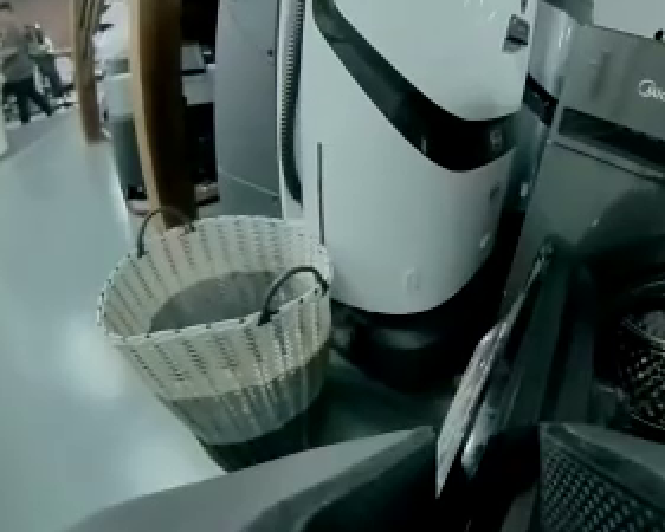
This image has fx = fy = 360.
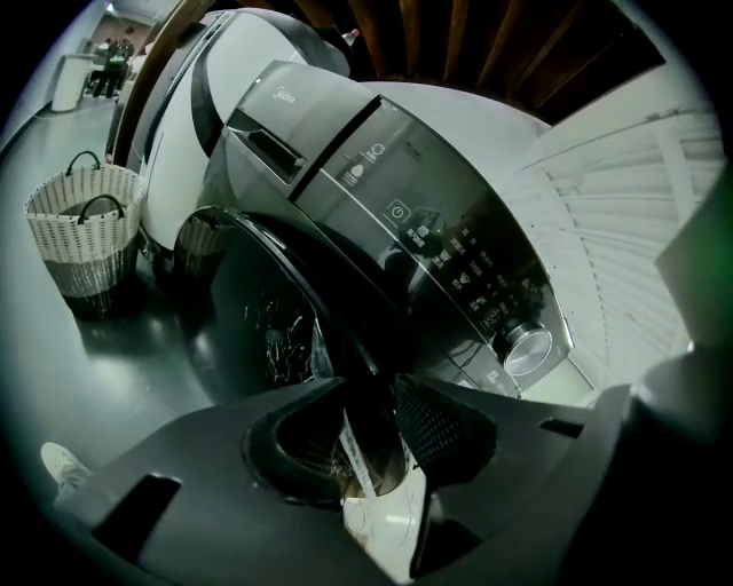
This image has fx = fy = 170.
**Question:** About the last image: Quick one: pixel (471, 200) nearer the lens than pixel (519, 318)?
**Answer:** yes

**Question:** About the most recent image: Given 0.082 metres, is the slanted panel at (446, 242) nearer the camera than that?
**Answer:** no

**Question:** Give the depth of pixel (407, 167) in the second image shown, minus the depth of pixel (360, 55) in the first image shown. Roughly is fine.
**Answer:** -0.44 metres

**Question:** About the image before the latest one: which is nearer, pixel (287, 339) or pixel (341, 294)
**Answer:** pixel (287, 339)

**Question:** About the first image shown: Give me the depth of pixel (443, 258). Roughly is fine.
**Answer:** around 0.73 metres

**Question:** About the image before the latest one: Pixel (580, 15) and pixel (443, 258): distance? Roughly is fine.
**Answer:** around 1.05 metres

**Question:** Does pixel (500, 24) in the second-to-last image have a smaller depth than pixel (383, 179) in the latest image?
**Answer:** no

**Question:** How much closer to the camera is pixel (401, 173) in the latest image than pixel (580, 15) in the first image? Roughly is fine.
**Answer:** 0.73 metres

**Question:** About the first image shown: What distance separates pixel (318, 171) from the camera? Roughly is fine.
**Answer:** around 0.71 metres

